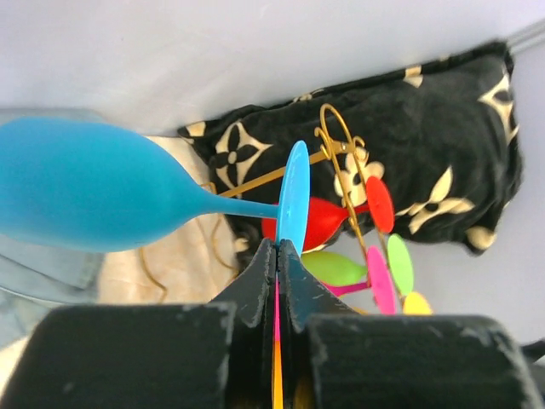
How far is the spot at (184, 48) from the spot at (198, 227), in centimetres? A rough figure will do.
31 cm
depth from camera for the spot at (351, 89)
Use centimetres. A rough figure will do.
68 cm
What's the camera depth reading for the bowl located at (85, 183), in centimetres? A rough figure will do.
16 cm
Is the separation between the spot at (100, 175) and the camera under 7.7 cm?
No
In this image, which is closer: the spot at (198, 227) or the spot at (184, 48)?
The spot at (184, 48)
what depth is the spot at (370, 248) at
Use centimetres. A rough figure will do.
34 cm
